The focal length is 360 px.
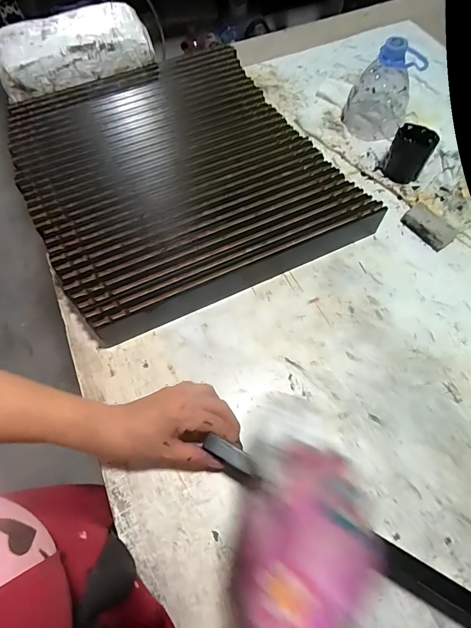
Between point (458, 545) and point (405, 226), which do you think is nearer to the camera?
point (458, 545)

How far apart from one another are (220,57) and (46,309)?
1246mm

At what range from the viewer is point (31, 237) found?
176.0cm

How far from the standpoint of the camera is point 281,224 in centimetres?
46.5

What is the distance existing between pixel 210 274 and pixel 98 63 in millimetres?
459

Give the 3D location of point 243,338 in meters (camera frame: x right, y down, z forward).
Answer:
(0.010, 0.030, 0.446)

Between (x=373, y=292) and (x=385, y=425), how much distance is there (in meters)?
0.171

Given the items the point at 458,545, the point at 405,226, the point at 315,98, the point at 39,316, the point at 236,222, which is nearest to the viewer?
the point at 458,545

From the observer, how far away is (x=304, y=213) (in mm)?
472

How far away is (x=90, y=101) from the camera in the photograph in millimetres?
595

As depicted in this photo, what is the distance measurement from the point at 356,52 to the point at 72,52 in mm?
538

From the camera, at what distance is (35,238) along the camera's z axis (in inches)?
67.76

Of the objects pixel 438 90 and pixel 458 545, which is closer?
pixel 458 545

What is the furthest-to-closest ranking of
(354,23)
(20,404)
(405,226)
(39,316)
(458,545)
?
(39,316) > (354,23) > (405,226) > (458,545) > (20,404)

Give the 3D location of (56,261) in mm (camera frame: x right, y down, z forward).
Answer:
(-219, -65, 442)

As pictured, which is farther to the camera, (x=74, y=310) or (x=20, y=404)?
(x=74, y=310)

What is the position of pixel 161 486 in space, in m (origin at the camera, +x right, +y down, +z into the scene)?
(-0.076, 0.178, 0.372)

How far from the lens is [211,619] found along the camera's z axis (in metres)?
0.323

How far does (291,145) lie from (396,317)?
0.290 metres

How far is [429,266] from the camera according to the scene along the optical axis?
49.9cm

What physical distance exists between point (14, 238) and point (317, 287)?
1.869 metres

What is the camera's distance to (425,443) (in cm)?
39.0

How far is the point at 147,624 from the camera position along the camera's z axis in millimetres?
268
